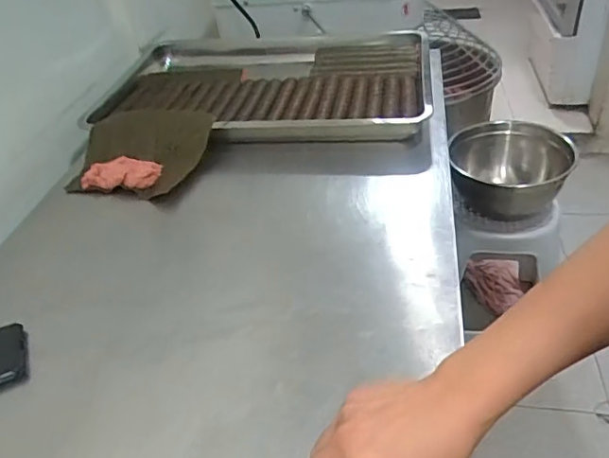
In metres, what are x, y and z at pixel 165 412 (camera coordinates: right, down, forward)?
(-0.133, 0.174, 0.501)

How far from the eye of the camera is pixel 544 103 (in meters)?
2.156

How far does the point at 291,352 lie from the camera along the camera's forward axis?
533 millimetres

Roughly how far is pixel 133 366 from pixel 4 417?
12.5 cm

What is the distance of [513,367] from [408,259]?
303 millimetres

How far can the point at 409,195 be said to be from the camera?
2.370ft

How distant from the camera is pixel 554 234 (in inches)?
46.79

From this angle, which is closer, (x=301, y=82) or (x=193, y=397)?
(x=193, y=397)

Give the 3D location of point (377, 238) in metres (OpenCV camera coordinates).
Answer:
(0.092, 0.013, 0.663)

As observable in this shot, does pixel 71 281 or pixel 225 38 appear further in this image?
pixel 225 38

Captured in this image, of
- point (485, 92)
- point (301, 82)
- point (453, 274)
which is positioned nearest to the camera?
point (453, 274)

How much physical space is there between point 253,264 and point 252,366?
14.5 centimetres

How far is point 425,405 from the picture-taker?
12.64 inches

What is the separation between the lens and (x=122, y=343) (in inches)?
22.52

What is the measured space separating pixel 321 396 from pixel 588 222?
1651mm

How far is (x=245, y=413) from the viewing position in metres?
0.490

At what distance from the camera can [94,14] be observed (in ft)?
3.296

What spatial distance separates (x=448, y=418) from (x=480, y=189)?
2.806 feet

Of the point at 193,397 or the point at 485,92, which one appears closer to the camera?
the point at 193,397

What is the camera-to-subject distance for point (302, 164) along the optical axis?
808 millimetres

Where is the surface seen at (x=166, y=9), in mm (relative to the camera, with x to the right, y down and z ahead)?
(-327, -520, 1250)

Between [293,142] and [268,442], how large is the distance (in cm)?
48.5

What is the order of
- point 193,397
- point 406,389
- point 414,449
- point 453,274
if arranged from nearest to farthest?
point 414,449 → point 406,389 → point 193,397 → point 453,274
